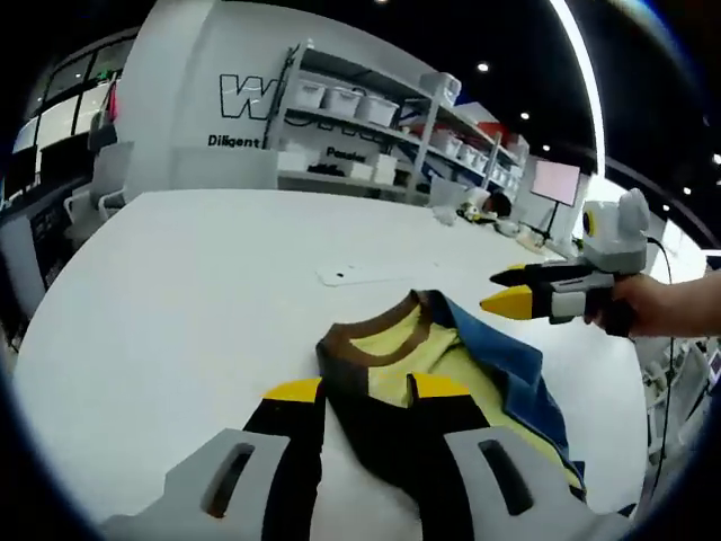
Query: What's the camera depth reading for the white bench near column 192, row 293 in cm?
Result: 21.7 cm.
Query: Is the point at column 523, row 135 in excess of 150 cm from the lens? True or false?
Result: True.
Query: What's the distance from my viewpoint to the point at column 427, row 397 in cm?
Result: 8.2 cm.
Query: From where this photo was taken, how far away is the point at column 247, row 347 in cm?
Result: 18.4 cm.
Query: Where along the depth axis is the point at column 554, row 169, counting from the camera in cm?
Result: 151.2 cm.
